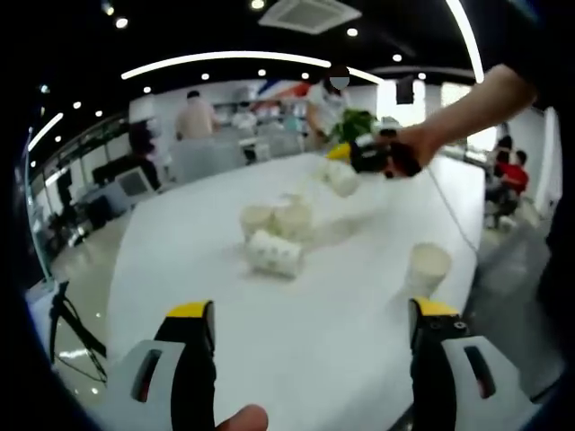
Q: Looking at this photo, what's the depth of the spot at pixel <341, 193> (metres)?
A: 0.362 m
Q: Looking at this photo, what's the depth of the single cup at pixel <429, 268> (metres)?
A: 0.212 m
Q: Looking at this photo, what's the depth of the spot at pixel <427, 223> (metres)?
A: 0.464 m
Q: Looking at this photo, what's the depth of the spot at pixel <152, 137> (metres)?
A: 2.081 m
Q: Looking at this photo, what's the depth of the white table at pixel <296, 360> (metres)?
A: 0.195 m
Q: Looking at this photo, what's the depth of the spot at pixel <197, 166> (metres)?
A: 0.957 m
